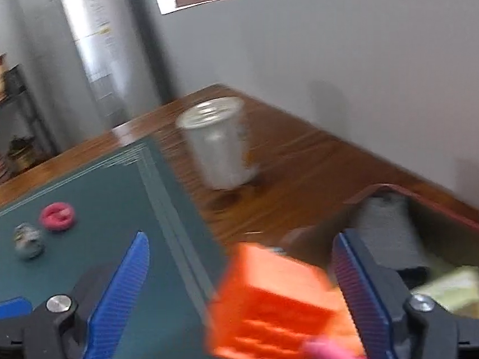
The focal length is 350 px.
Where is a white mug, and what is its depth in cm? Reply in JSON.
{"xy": [219, 150], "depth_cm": 41.6}
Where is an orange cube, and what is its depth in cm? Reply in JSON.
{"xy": [270, 312], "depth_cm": 15.6}
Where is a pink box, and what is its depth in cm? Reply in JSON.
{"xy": [457, 247], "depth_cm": 23.1}
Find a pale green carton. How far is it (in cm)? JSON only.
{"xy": [455, 284], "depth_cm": 14.6}
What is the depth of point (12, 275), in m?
0.402
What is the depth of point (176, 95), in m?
1.588
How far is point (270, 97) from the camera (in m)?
0.670
